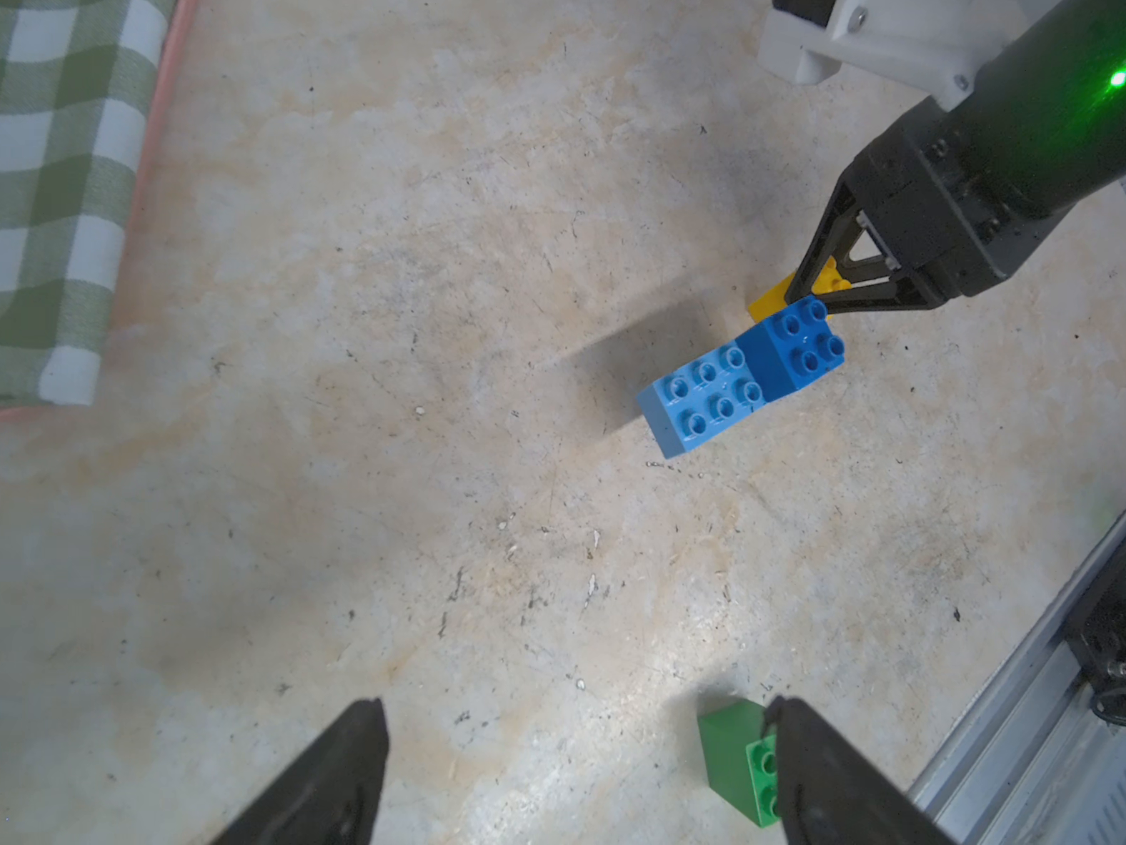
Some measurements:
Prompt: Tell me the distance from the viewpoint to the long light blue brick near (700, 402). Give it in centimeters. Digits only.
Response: 20

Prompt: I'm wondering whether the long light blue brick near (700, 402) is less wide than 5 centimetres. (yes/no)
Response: Yes.

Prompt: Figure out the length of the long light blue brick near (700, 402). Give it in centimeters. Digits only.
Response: 9

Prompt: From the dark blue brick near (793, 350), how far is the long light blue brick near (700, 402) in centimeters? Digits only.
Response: 4

